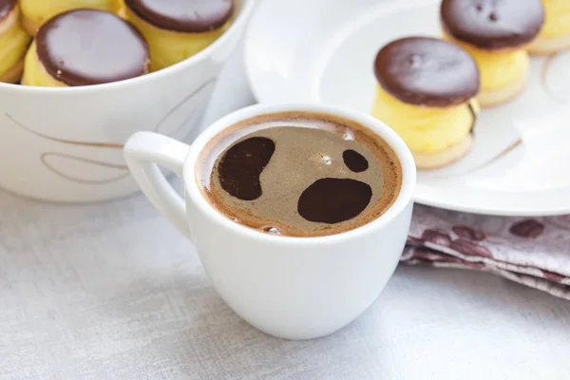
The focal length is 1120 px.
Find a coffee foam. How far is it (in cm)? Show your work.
Position in the image: (300, 171)
Edge pixels: (196, 179), (399, 165)
Size in the image = √((399 − 196)² + (179 − 165)²) = 203 px
True size ≈ 6.0 cm
Depth = focal length × true size ÷ size in the image = 1120 × 6.0 ÷ 203 = 33.1 cm
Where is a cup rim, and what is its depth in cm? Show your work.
Position in the image: (304, 107)
Edge pixels: (182, 172), (416, 174)
Size in the image = √((416 − 182)² + (174 − 172)²) = 234 px
True size ≈ 6.8 cm
Depth = focal length × true size ÷ size in the image = 1120 × 6.8 ÷ 234 = 32.5 cm
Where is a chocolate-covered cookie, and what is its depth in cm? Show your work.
Position in the image: (91, 48)
Edge pixels: (35, 43), (147, 54)
Size in the image = √((147 − 35)² + (54 − 43)²) = 113 px
True size ≈ 3.6 cm
Depth = focal length × true size ÷ size in the image = 1120 × 3.6 ÷ 113 = 35.7 cm
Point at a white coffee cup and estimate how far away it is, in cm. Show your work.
Position in the image: (278, 261)
Edge pixels: (127, 161), (381, 287)
Size in the image = √((381 − 127)² + (287 − 161)²) = 284 px
True size ≈ 8.1 cm
Depth = focal length × true size ÷ size in the image = 1120 × 8.1 ÷ 284 = 31.9 cm
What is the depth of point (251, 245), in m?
0.31
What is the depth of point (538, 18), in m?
0.45
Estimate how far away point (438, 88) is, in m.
0.40
